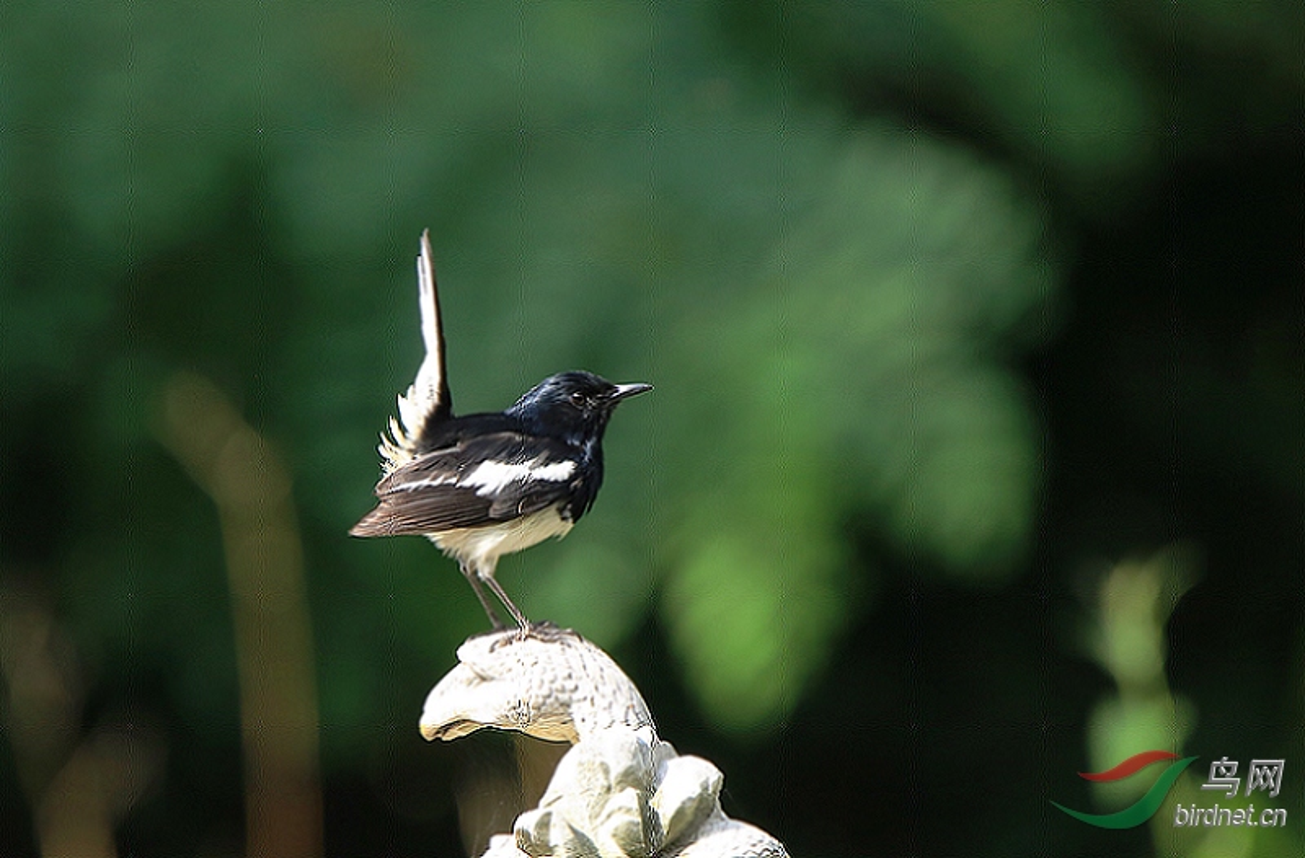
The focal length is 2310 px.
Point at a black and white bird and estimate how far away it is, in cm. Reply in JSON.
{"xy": [490, 462], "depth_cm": 79.2}
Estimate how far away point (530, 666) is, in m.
0.784
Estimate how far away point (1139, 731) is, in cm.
107.6
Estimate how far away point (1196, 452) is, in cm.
117.0
